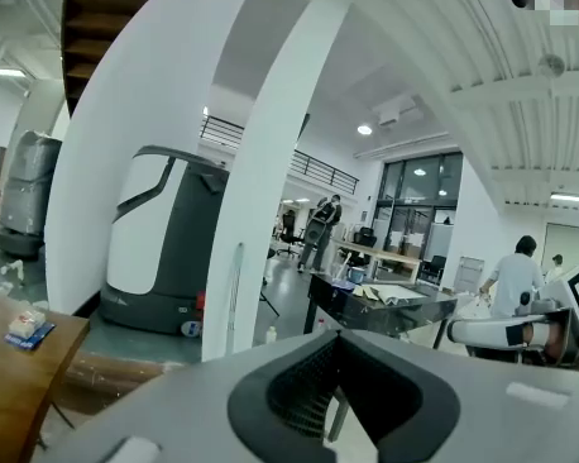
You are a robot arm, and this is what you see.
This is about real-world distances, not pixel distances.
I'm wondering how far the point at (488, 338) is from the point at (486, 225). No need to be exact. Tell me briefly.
532 cm
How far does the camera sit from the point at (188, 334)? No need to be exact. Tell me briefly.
It's about 105 cm away.
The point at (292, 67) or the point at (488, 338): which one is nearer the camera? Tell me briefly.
The point at (488, 338) is nearer the lens.
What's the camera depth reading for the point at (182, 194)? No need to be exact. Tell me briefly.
It's 102 cm away.
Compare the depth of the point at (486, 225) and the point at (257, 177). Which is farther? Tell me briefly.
That would be the point at (486, 225).
